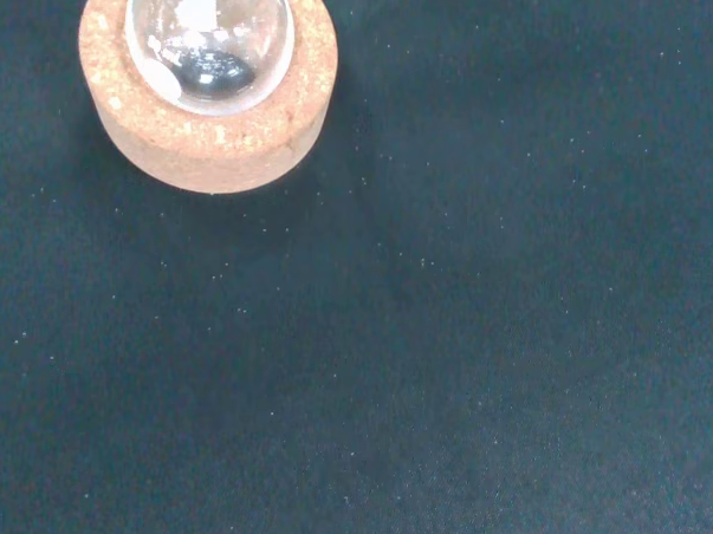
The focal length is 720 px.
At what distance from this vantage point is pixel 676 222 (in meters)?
0.267

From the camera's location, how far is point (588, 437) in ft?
0.780

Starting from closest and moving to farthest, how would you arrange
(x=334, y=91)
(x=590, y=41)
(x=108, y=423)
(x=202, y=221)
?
(x=108, y=423) → (x=202, y=221) → (x=334, y=91) → (x=590, y=41)

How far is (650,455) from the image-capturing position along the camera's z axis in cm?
24.0

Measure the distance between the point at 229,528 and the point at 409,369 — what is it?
72 millimetres

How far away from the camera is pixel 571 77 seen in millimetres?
277

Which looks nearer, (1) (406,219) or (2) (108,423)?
(2) (108,423)

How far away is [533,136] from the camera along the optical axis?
267mm

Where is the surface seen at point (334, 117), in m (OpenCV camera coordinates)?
(-0.008, -0.053, 0.254)

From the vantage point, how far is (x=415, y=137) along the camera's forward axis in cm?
25.8

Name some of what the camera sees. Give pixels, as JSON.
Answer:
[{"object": "ring", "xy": [211, 121]}, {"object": "glass bulb", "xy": [211, 39]}]

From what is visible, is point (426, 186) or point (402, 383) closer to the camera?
point (402, 383)

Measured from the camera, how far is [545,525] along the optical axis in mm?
227

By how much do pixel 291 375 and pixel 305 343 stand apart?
1.1 centimetres

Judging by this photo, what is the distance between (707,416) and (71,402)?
8.08 inches

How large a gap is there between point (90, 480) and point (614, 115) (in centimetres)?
22.1

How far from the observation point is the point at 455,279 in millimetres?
245

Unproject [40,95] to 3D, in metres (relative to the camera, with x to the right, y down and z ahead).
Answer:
(-0.103, -0.056, 0.237)
